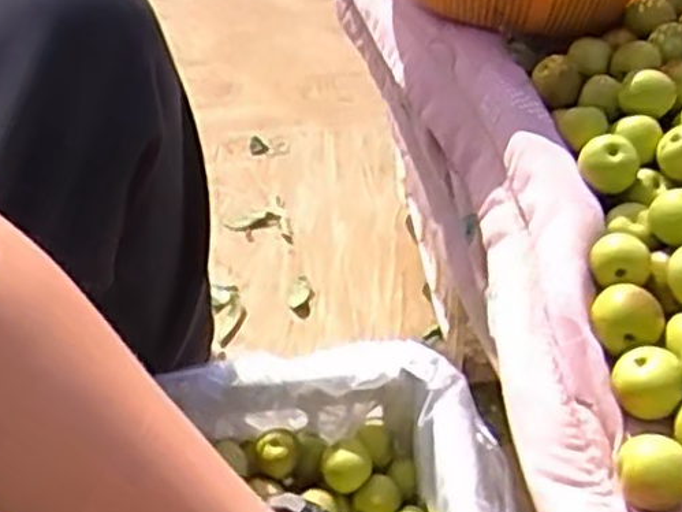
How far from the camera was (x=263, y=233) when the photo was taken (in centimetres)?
109.1

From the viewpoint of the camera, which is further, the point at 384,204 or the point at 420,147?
the point at 384,204

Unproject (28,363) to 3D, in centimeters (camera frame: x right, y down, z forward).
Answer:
(-10.2, 3.5, 30.3)

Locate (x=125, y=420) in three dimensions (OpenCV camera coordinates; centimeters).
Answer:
(-7.2, 5.5, 31.1)

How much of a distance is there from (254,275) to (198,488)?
0.720 metres

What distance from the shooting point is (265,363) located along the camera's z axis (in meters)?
0.616

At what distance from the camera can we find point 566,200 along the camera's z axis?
49.1 centimetres

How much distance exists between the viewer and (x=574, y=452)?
413 millimetres

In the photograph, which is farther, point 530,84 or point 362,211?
point 362,211

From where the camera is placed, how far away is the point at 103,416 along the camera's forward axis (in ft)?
1.012

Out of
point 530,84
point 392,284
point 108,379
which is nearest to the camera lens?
point 108,379

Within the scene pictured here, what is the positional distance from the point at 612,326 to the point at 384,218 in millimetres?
695

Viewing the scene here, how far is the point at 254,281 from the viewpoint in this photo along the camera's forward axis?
102.1 cm

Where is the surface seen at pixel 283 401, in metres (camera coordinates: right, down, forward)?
(-0.038, 0.098, 0.618)

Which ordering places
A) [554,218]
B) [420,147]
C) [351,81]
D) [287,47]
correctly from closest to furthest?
[554,218], [420,147], [351,81], [287,47]

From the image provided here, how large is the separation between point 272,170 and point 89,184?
0.777 metres

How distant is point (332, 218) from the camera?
45.46 inches

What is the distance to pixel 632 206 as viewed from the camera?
19.49 inches

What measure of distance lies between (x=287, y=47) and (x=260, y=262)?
51.2 centimetres

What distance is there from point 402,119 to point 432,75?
62 millimetres

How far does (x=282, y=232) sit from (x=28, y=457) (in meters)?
0.786

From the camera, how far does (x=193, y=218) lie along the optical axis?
608mm

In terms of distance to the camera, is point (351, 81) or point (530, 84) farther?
point (351, 81)
